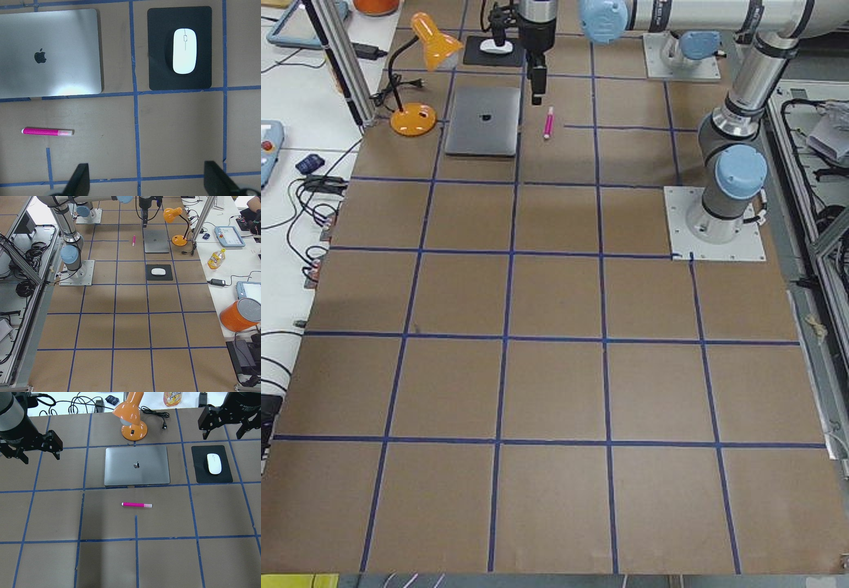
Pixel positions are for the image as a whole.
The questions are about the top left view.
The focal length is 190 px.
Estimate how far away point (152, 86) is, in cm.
50.4
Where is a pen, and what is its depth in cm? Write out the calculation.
Position in the image: (47, 132)
Edge pixels: (21, 130), (73, 133)
Span in pixels = sqrt((73 - 21)**2 + (133 - 130)**2) = 52 px
Physical span ~ 13.7 cm
Distance from the camera = focal length * physical span / span in pixels = 190 * 13.7 / 52 = 50.1 cm
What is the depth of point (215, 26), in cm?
48.7
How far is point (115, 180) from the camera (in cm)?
53.5
